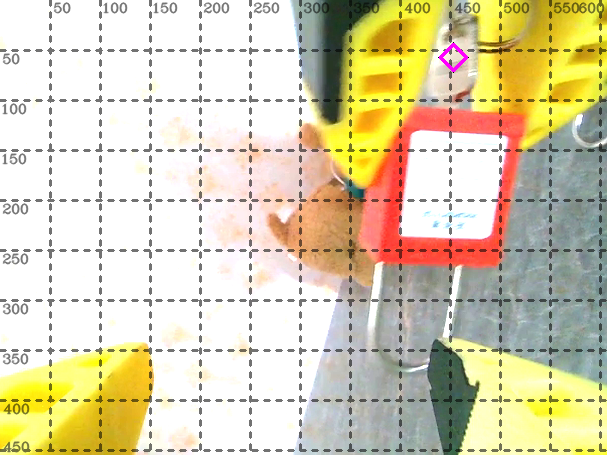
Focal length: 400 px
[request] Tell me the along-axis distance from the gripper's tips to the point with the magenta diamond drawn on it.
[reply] It's 5.1 centimetres.
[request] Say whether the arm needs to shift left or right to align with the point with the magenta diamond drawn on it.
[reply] Going by the photo, right.
